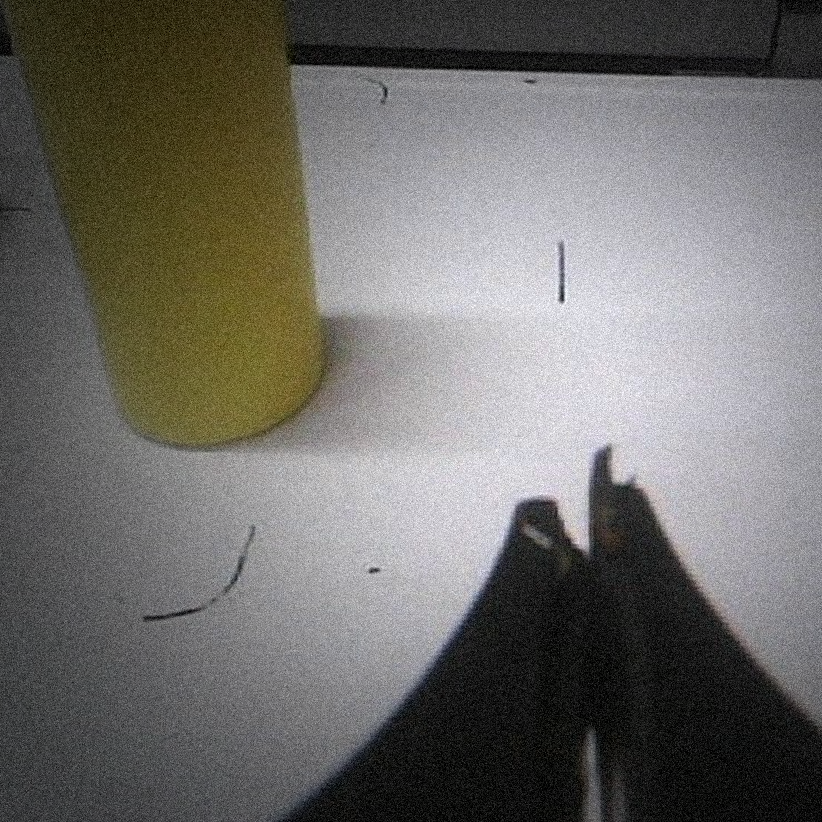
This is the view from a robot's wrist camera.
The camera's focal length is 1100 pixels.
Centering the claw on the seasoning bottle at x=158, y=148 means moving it 0.100 m to the left and 0.008 m up.
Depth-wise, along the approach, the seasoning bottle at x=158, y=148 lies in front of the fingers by 0.156 m.
